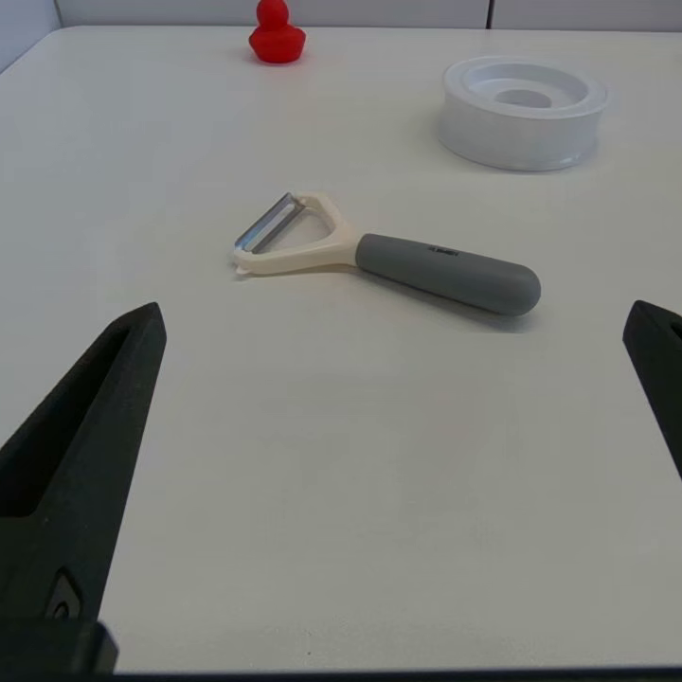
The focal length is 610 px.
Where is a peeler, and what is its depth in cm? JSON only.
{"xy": [493, 285], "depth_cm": 26.4}
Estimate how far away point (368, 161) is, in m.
0.382
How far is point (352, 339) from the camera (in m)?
0.263
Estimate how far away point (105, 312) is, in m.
0.276
